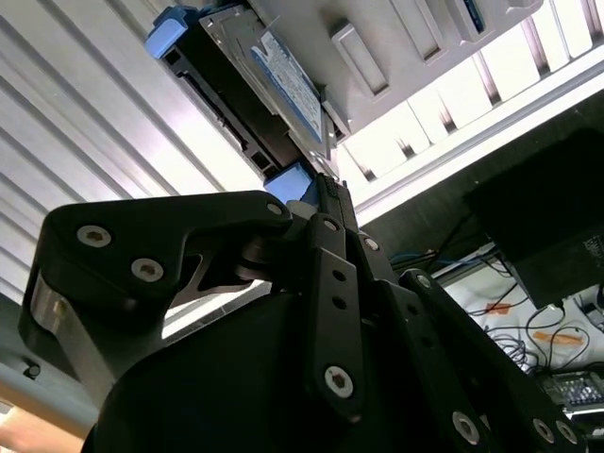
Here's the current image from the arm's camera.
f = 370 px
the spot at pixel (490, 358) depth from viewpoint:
0.09 m.
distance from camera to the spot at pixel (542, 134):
1.15 m.
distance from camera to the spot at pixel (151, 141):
0.33 m.
